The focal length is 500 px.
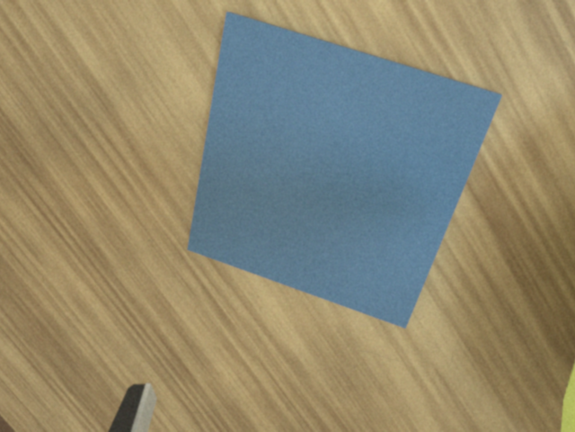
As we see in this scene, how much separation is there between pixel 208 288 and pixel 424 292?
98 millimetres

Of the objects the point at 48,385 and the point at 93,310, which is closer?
the point at 93,310

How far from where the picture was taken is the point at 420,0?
0.538 ft

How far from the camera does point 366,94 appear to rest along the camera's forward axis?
177mm

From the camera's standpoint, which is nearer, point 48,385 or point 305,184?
point 305,184

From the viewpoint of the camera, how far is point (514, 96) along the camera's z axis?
0.545 ft

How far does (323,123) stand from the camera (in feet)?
0.608

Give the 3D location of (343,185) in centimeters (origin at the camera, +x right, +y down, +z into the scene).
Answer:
(2.2, -1.2, 19.2)

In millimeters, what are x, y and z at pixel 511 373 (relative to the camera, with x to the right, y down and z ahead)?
(95, 66, 205)

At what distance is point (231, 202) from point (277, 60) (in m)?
0.061

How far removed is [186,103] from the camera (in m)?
0.203

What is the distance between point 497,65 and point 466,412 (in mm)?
150

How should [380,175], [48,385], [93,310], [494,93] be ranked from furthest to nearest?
[48,385]
[93,310]
[380,175]
[494,93]

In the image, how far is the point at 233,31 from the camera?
0.183 m

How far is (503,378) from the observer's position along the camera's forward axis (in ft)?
0.680

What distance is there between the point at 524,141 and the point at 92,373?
244 millimetres

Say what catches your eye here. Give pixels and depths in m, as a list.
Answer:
- tile [332, 166]: 0.191 m

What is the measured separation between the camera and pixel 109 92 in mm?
211
